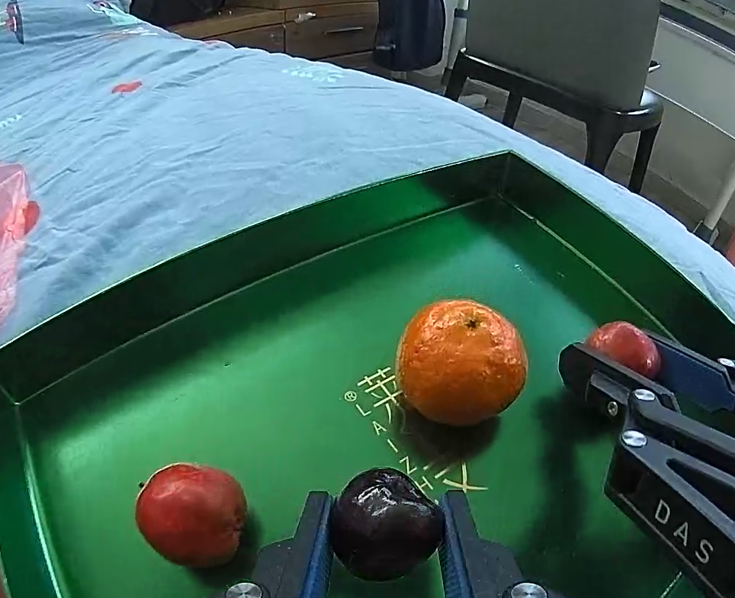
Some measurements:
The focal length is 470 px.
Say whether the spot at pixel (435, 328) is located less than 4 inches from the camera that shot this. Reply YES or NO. NO.
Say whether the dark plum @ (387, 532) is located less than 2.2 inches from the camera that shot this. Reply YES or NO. NO.
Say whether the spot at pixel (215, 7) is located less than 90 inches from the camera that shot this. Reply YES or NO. YES.
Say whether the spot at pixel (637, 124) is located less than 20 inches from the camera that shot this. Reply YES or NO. NO.
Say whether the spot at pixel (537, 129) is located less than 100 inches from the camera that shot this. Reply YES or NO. YES.
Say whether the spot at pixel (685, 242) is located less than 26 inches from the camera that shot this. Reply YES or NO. YES.
